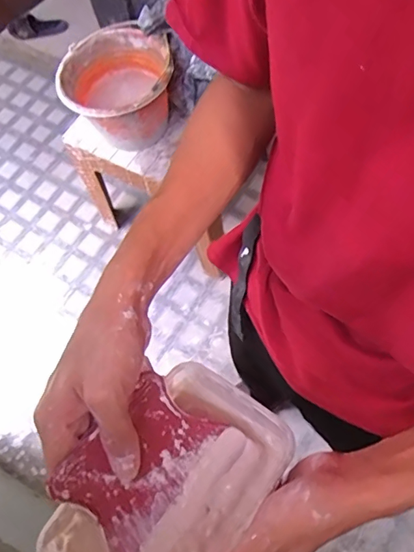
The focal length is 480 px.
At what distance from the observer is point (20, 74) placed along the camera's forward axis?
2.160 metres

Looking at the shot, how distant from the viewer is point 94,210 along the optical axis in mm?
1815

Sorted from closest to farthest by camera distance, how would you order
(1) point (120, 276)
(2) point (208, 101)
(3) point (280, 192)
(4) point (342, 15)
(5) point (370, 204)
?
1. (4) point (342, 15)
2. (5) point (370, 204)
3. (1) point (120, 276)
4. (3) point (280, 192)
5. (2) point (208, 101)

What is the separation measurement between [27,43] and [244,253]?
213.2cm

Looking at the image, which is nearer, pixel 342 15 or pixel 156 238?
pixel 342 15

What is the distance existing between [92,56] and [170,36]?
0.210 metres

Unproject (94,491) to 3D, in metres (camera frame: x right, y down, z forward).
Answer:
(-0.071, 0.137, 0.316)

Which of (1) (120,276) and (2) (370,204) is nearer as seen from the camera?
(2) (370,204)

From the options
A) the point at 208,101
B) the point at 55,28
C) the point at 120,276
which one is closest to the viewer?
the point at 120,276

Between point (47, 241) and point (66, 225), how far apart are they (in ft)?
0.292

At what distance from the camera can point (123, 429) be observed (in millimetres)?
312

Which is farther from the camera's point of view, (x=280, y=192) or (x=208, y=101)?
(x=208, y=101)

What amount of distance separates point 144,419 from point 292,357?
0.580 feet

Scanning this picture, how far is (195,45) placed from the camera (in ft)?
1.273

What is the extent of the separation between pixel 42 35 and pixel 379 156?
2.380m

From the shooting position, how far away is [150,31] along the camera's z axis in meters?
1.156

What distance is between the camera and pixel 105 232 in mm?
1768

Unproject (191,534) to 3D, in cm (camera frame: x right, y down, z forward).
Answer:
(-1.0, 17.6, 33.3)

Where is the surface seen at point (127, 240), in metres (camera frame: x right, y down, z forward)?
(-0.057, -0.026, 0.352)

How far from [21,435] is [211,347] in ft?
2.014

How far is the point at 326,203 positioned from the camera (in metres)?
0.316

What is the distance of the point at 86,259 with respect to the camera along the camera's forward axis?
1.730 metres

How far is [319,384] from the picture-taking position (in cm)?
45.9
